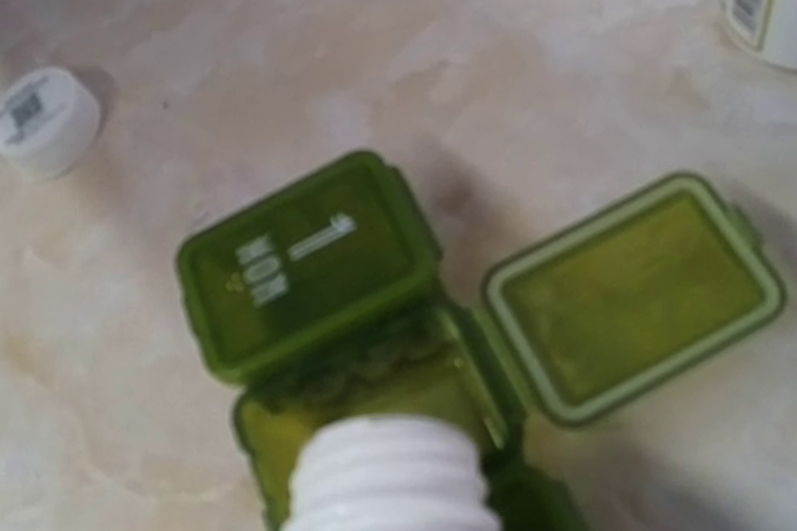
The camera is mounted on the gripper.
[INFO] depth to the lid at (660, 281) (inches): 4.8
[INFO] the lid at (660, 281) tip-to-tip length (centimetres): 4.0
